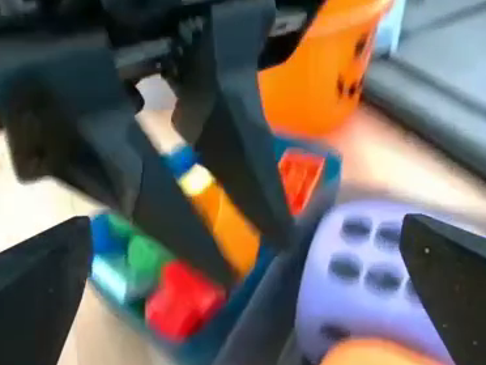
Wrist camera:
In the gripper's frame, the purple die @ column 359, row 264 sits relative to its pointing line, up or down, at 7.3 cm down.
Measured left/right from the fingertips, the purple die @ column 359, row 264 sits 7.0 cm right.
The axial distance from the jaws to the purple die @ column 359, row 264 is 9.1 cm.
